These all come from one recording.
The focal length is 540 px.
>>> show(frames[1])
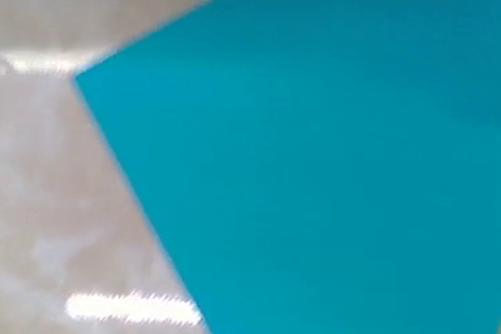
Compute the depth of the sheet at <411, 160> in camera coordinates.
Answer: 136 mm
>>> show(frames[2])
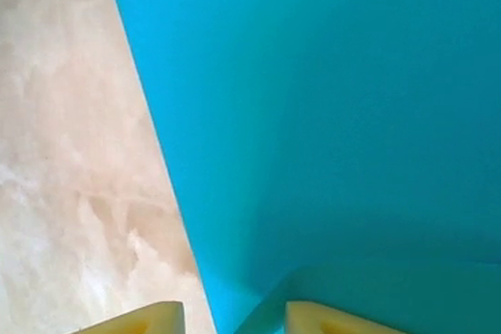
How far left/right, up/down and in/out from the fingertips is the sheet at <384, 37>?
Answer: right by 19 mm; up by 52 mm; back by 1 mm
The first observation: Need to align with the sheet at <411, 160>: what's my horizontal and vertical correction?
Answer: right by 45 mm; up by 5 mm
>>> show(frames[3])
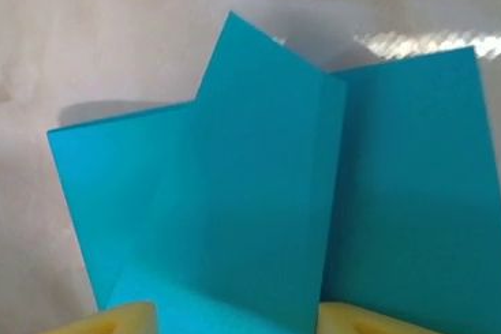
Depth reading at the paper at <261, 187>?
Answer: 92 mm
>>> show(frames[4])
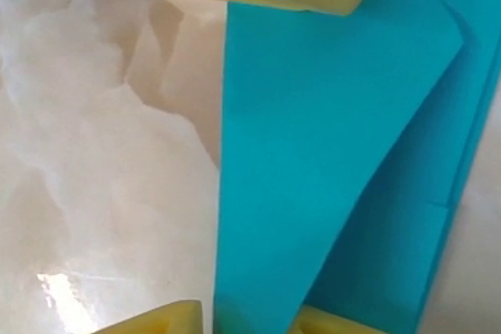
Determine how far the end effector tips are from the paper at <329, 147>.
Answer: 36 mm
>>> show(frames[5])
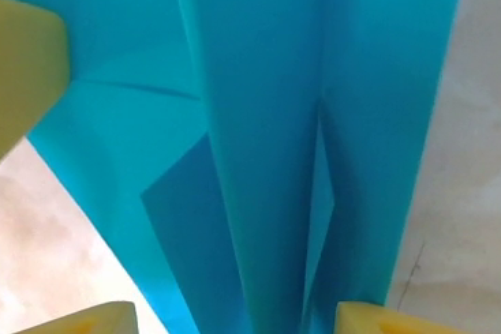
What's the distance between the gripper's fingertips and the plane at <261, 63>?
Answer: 48 mm
